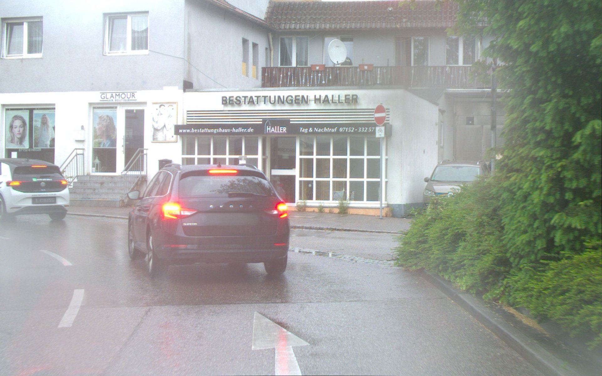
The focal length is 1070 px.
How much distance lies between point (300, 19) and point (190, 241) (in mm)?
30937

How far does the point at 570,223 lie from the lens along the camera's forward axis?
812 centimetres

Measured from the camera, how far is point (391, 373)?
7.79 meters

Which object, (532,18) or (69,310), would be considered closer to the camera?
(532,18)

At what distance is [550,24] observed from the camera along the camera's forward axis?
8.51 metres

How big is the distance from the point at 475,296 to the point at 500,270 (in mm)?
638

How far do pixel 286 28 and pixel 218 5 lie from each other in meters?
6.78

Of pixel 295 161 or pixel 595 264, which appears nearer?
pixel 595 264

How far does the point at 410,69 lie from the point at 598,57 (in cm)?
3292

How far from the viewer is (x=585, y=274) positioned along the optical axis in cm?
810

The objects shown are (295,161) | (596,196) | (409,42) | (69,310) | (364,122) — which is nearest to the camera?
(596,196)

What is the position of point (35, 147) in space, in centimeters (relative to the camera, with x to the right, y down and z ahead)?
(-887, -124, 3622)

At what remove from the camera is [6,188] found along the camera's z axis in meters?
26.2

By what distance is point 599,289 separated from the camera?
751 cm

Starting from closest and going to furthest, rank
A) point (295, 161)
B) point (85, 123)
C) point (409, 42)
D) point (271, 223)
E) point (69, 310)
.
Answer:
point (69, 310) → point (271, 223) → point (85, 123) → point (295, 161) → point (409, 42)

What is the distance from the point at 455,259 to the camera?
12713 millimetres

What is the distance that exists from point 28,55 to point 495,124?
702 inches

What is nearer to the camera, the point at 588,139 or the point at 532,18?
the point at 588,139

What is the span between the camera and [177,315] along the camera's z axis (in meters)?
10.6

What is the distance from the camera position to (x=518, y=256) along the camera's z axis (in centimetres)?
1012

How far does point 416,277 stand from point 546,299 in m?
5.27

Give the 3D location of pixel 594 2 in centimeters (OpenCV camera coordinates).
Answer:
(225, -138, 821)

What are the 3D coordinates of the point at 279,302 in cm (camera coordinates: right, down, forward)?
(-22, 132, 1201)
